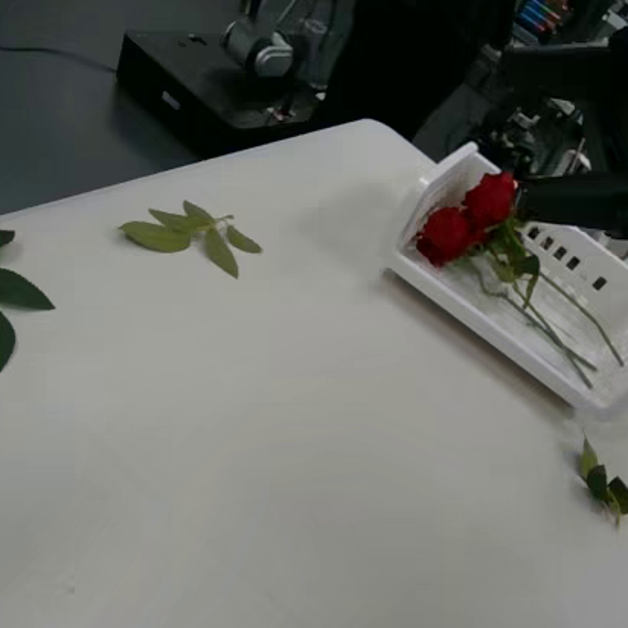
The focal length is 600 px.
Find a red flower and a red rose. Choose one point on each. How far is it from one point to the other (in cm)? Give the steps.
Red flower: pixel (442, 238), depth ≈ 78.8 cm
Red rose: pixel (494, 200), depth ≈ 77.9 cm
Difference across the image ≈ 8.2 cm
Depth difference = 78.8 - 77.9 = 0.9 cm
Total distance = √(difference across the image² + depth difference²) = √(8.2² + 0.9²) = 8.2 cm
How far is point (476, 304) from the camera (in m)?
0.804
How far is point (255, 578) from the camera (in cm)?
42.1
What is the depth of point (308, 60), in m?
2.735
